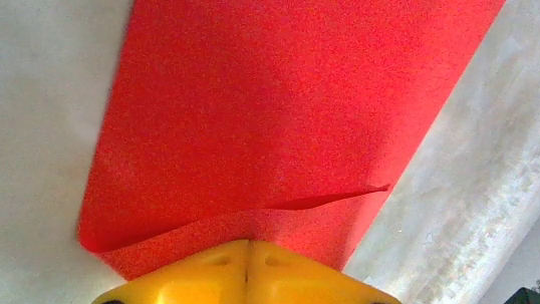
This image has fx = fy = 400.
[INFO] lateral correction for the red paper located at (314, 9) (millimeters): right 12
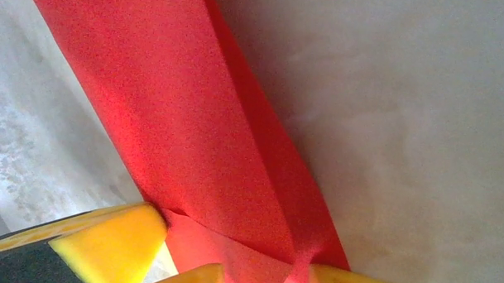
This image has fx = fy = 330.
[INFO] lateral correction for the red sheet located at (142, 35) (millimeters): left 35
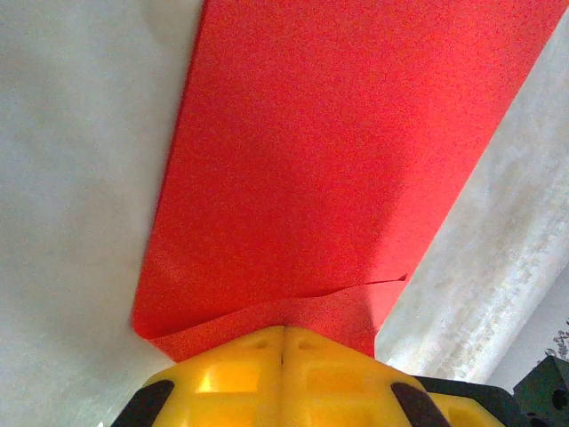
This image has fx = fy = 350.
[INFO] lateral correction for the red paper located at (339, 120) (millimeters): right 12
